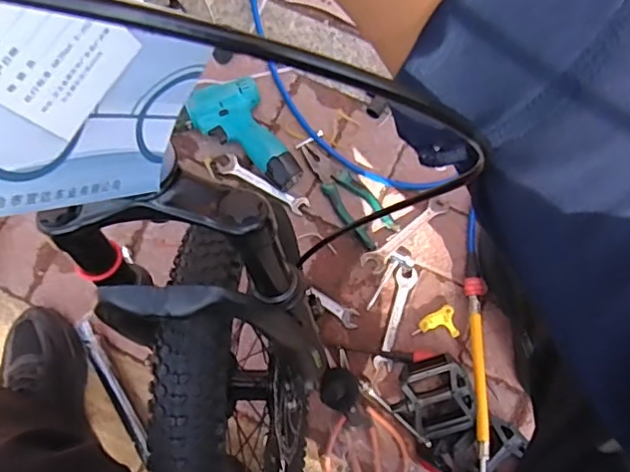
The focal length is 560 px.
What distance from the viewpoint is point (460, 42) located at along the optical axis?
17.7 cm

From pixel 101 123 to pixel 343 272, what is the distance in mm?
586

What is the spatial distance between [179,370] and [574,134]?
31.3 centimetres

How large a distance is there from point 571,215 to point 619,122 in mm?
34

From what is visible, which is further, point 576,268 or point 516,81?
point 576,268

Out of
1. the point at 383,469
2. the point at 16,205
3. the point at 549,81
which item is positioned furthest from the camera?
the point at 383,469

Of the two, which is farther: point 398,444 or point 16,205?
point 398,444

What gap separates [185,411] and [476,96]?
0.306m

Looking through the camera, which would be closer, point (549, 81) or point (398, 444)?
point (549, 81)

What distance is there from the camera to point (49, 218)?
359mm

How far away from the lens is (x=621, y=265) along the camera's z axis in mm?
190

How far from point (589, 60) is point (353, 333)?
0.667m

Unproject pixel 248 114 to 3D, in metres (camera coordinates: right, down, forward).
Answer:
(-0.100, -0.184, 0.850)

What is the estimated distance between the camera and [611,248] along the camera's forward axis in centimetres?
19.0

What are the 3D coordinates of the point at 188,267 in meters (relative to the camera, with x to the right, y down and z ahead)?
(-0.100, 0.025, 0.445)

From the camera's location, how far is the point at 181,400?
397 millimetres

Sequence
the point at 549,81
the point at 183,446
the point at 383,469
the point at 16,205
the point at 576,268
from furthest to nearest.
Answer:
the point at 383,469, the point at 183,446, the point at 16,205, the point at 576,268, the point at 549,81

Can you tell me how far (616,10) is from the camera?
173mm

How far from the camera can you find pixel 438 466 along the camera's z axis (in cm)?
75.2

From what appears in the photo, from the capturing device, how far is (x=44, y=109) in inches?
9.13

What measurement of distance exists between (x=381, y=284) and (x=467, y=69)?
654 millimetres

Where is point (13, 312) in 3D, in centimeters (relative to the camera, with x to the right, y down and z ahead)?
(-44.7, 11.3, 83.5)

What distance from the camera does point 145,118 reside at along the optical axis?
0.961 ft
